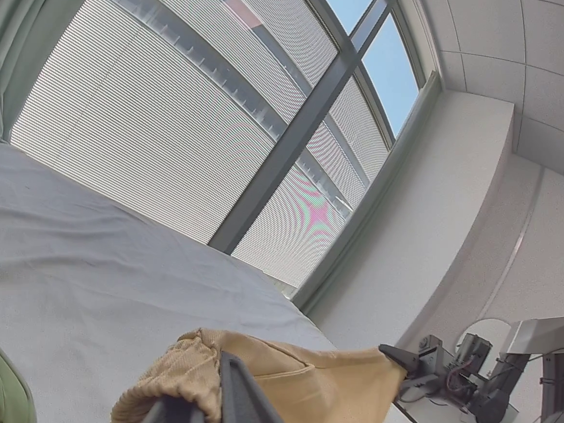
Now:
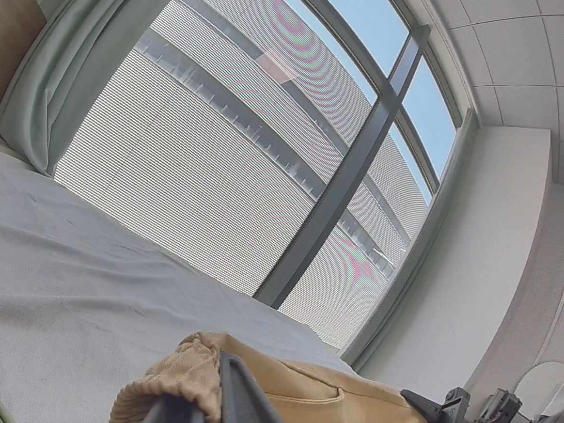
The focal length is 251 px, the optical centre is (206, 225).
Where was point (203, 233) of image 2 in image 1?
[159, 183]
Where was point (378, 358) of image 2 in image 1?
[328, 300]
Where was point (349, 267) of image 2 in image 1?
[306, 209]
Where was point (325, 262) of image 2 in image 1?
[279, 208]
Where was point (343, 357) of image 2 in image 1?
[297, 302]
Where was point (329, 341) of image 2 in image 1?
[281, 282]
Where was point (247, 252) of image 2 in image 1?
[203, 199]
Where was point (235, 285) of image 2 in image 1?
[191, 230]
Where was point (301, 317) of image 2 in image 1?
[255, 258]
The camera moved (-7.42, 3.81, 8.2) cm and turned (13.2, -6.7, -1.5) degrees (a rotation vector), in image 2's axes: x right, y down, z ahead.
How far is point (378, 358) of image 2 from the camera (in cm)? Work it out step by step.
Match in image 1: (328, 300)
Lens distortion: too large to triangulate
Depth by eye ≈ 156.3 cm
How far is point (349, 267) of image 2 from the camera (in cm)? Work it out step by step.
Match in image 1: (306, 209)
Lens distortion: too large to triangulate
Depth by eye ≈ 155.5 cm
